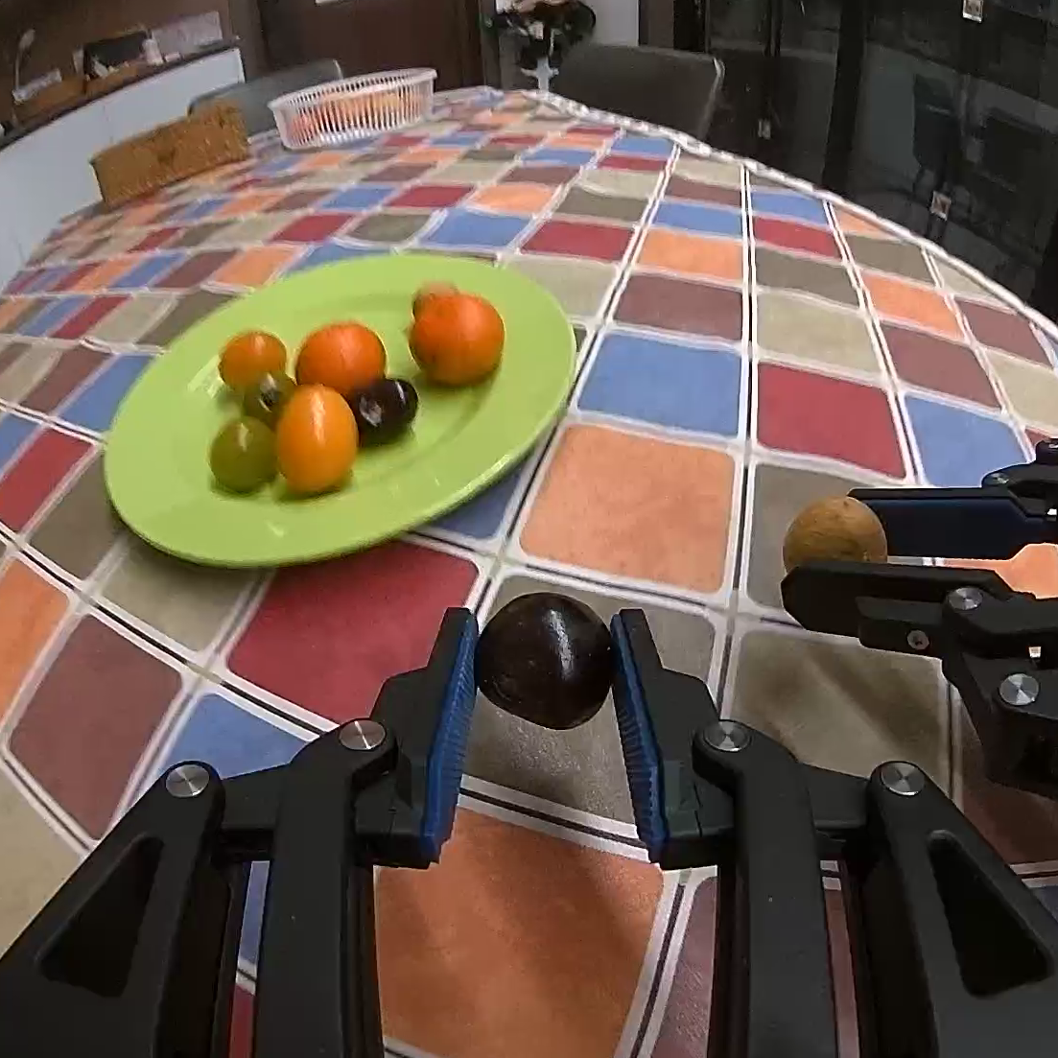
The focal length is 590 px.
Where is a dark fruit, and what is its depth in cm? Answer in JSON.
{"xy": [547, 653], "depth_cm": 10.8}
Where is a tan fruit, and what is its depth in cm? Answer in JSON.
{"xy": [839, 528], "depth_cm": 13.5}
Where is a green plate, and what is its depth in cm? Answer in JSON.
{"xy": [466, 436], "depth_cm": 21.3}
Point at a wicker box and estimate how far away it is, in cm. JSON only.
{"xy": [163, 155], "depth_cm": 64.5}
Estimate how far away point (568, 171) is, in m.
0.496
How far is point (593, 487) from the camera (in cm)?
20.9
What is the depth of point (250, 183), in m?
0.579
